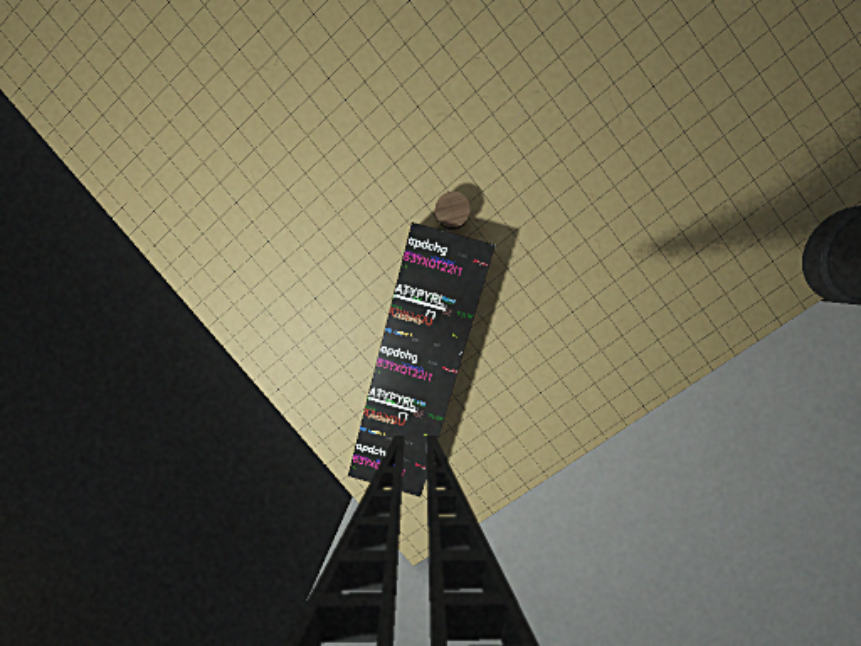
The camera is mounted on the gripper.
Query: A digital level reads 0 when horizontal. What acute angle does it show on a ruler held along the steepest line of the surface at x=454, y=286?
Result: Around 0 deg.
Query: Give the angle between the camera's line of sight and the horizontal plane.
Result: Around 80 deg.
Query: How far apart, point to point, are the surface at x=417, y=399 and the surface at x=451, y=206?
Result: Around 18.5 cm.
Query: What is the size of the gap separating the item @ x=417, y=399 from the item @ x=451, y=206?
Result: Around 0.5 cm.
